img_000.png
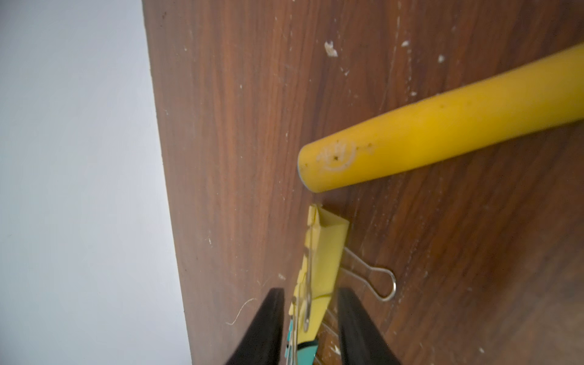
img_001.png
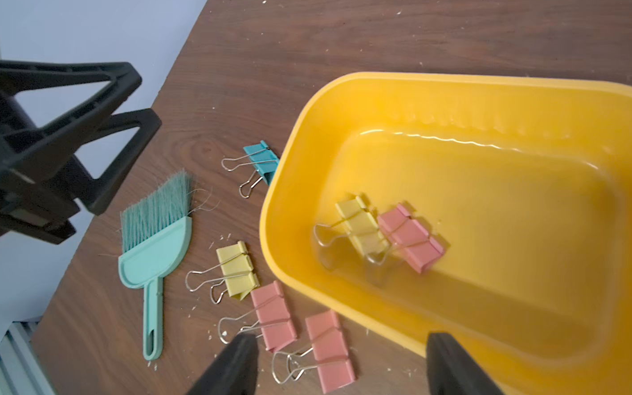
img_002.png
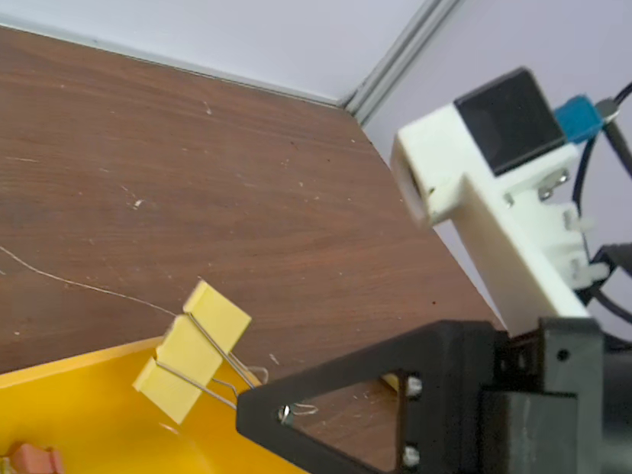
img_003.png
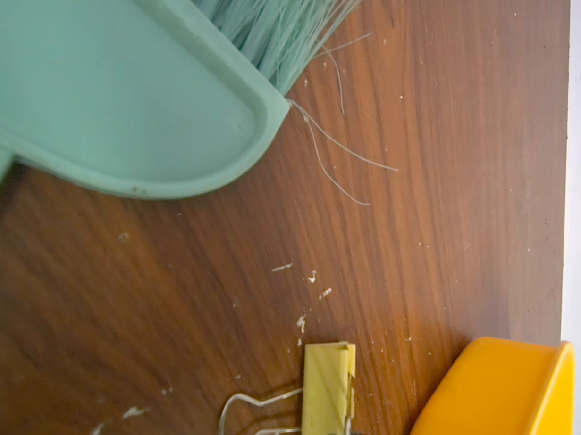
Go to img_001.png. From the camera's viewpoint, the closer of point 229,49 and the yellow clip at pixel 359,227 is the yellow clip at pixel 359,227.
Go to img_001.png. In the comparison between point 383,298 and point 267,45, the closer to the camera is point 383,298.
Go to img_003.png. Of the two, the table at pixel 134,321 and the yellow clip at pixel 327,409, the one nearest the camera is the table.
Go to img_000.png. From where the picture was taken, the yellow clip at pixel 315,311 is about 13.9cm away.
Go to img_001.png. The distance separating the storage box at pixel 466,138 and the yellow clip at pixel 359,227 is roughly 11.5cm.
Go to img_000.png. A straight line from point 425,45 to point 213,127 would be 19.9cm long.
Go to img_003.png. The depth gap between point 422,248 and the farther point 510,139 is 8.7cm.
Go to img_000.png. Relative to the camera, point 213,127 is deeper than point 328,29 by 11.2cm.
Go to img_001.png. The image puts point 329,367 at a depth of 24.1cm.
